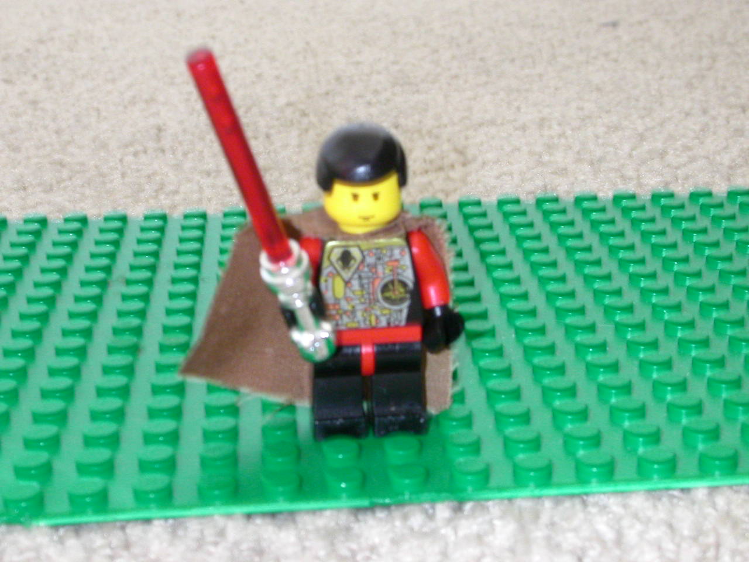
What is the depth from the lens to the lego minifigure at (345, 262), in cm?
19.1
